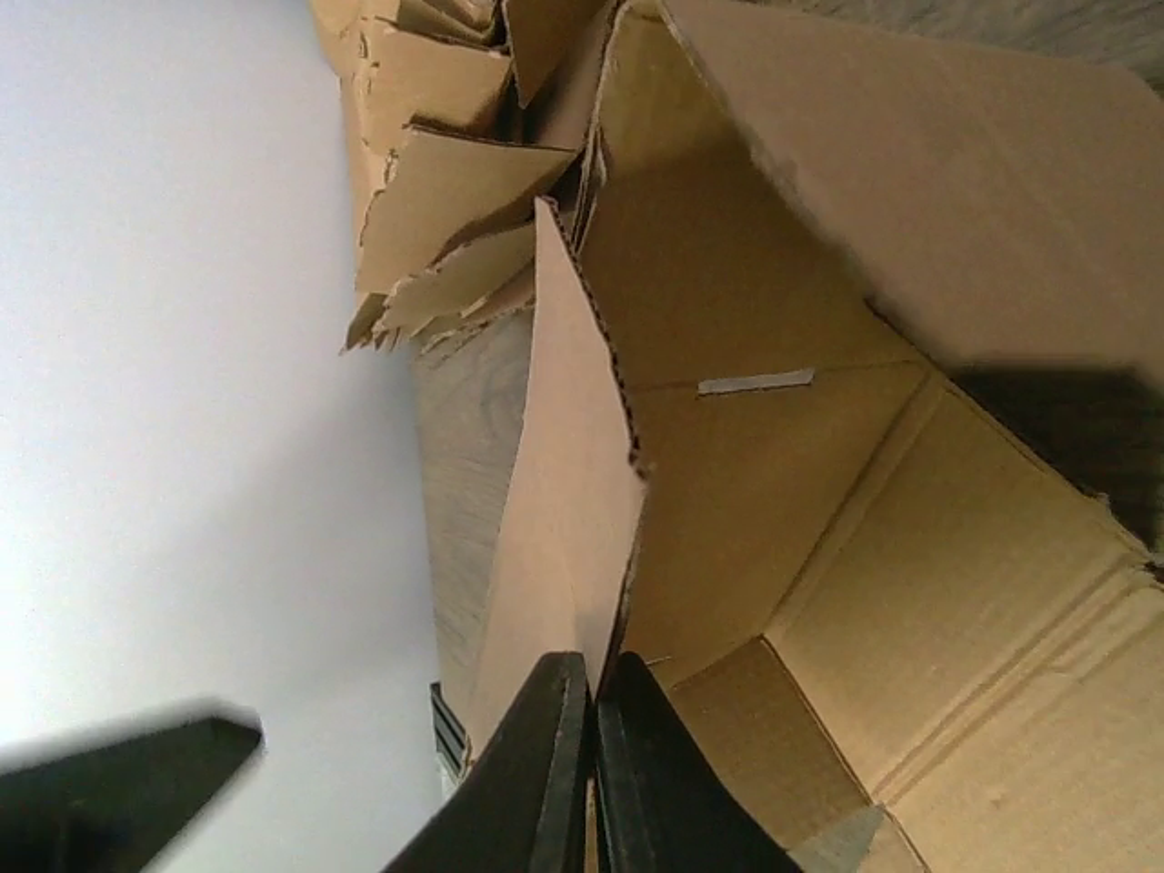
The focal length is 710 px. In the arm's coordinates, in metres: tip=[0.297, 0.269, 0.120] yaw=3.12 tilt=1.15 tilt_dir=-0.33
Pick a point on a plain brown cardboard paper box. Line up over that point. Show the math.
Plain brown cardboard paper box: pixel (879, 608)
Going straight down, the gripper lands at: (1076, 576)
Gap right in the image: about -0.046 m
Gap up in the image: about -0.023 m
Image right, in the arm's axes = (cos(yaw), sin(yaw)) = (cos(3.12), sin(3.12)) = (-1.000, 0.022)
Image up, in the arm's axes = (-sin(yaw), cos(yaw)) = (-0.022, -1.000)
Move = gap right * image right + gap up * image up = -0.046 * (-1.000, 0.022) + (-0.023) * (-0.022, -1.000) = (0.047, 0.022) m
New position = tip + move = (0.297, 0.269) + (0.047, 0.022) = (0.344, 0.291) m
Length of the move = sqrt(0.047^2 + 0.022^2) = 0.052 m
Lined up to begin with (within 0.02 m)? 0.052 >= 0.02, so no
